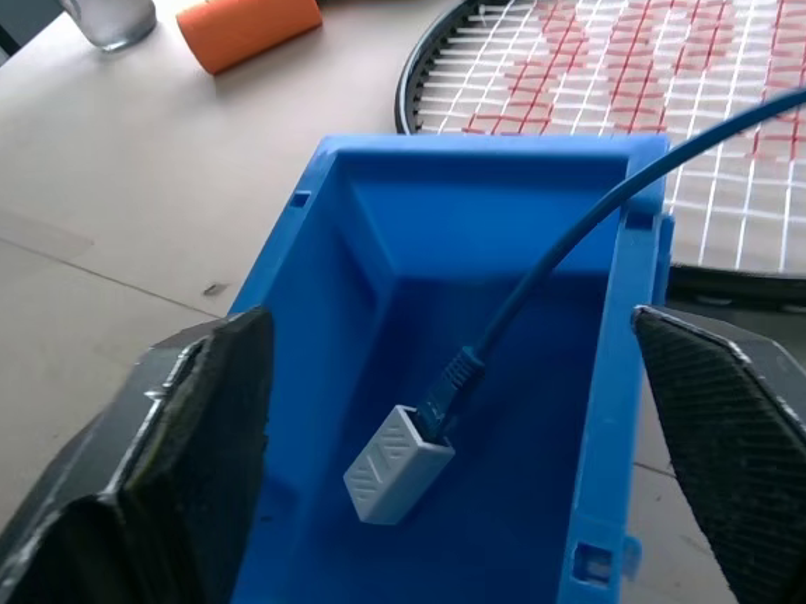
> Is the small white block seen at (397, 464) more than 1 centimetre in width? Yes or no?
Yes
